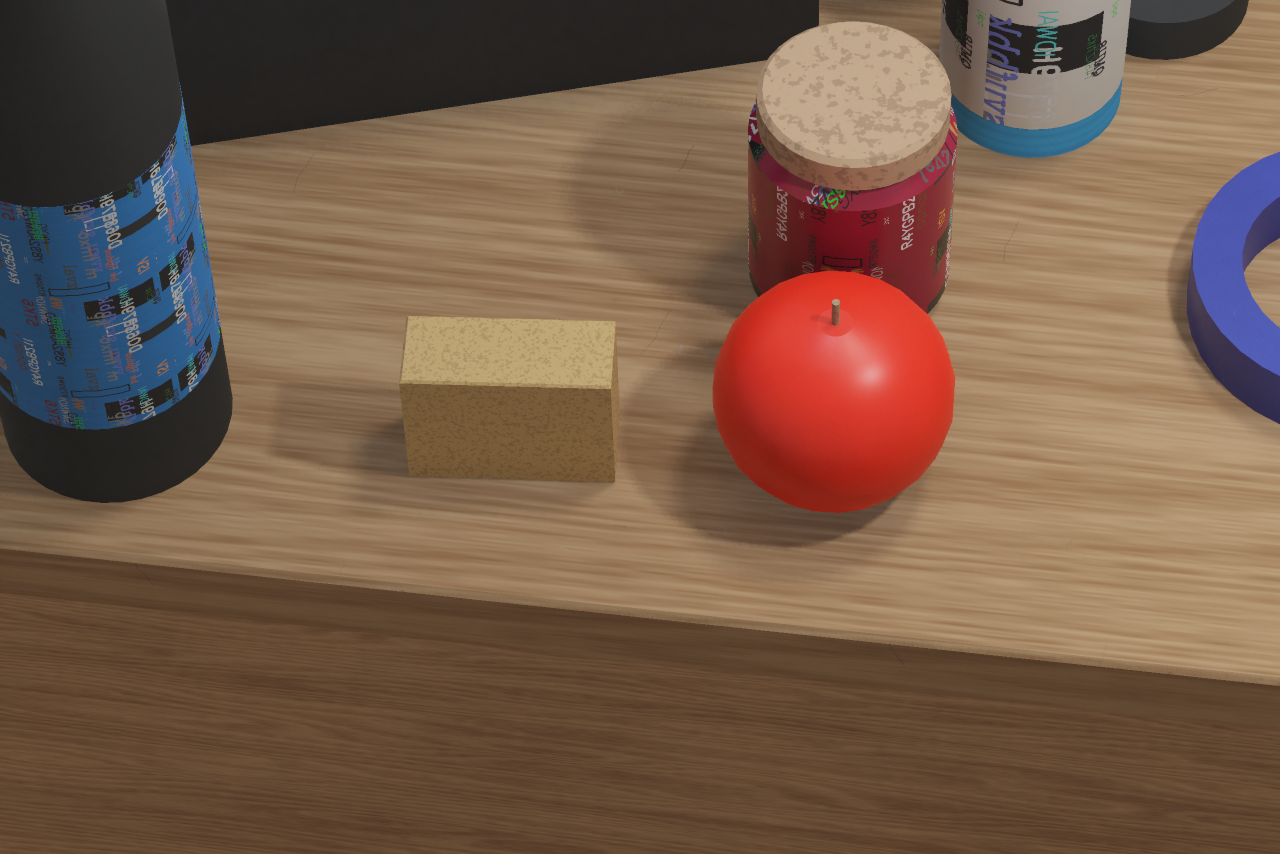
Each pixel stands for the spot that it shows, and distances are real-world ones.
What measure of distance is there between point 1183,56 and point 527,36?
231 millimetres

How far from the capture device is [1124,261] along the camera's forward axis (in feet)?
4.560

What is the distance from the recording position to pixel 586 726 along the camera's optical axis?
2241 millimetres

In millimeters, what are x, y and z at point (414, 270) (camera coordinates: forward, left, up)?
(1395, 76, 53)

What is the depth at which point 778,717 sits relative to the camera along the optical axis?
2.242 m

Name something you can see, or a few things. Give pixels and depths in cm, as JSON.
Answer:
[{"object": "jar", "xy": [852, 161], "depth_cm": 129.6}]

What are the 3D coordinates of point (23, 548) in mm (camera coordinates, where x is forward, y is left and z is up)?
(1331, 199, -39)

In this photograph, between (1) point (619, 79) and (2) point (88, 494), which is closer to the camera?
(2) point (88, 494)

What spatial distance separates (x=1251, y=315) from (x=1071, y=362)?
0.204 feet

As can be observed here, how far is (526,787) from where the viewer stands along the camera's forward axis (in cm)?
221.8

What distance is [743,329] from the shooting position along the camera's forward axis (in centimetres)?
129.9

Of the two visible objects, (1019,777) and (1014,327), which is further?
(1019,777)

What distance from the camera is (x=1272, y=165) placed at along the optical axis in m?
1.382

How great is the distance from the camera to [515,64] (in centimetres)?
142.6

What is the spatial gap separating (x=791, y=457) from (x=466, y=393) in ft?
0.348

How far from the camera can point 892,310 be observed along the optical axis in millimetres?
1294

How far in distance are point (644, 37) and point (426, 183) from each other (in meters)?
0.091
